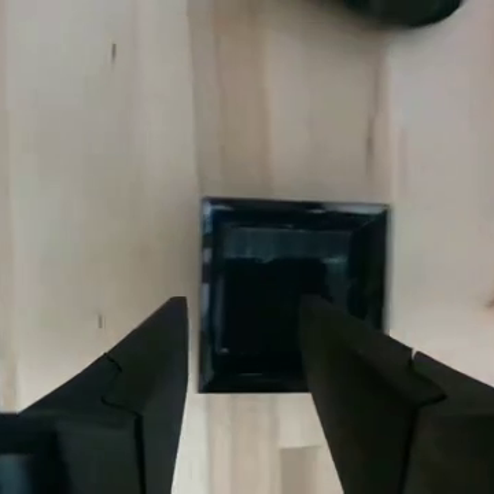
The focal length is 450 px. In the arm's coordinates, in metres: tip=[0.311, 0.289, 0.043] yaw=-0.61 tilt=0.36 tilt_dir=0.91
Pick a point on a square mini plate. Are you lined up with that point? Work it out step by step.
Square mini plate: at (288, 249)
Spot straight below the gripper: (243, 303)
Error right in the image ≈ 0.015 m
Error up in the image ≈ 0.018 m
Image right, in the arm's axes = (cos(yaw), sin(yaw)) = (cos(-0.61), sin(-0.61)) = (0.820, -0.573)
Image up, in the arm's axes = (-sin(yaw), cos(yaw)) = (0.573, 0.820)
Move = error right · image right + error up · image up = 0.015 · (0.820, -0.573) + 0.018 · (0.573, 0.820) = (0.023, 0.006) m
New position = tip + move = (0.311, 0.289) + (0.023, 0.006) = (0.334, 0.295) m
Length of the move = √(0.023² + 0.006²) = 0.024 m
Lined up (within 0.02 m)? 0.024 ≥ 0.02, so no
